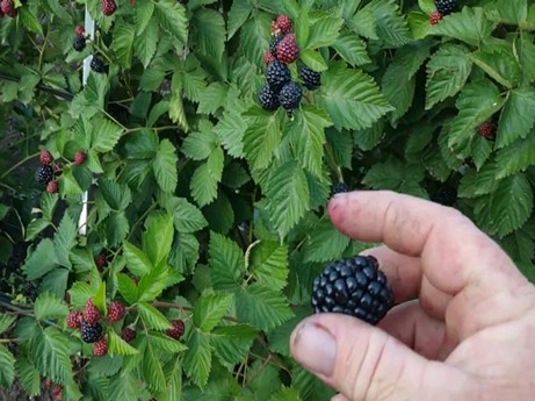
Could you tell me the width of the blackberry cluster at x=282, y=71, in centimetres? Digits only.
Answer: 4
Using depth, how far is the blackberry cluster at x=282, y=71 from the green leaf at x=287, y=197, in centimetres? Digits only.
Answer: 11
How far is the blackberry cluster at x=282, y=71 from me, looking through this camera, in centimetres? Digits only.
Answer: 85
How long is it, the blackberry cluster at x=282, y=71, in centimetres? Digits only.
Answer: 8
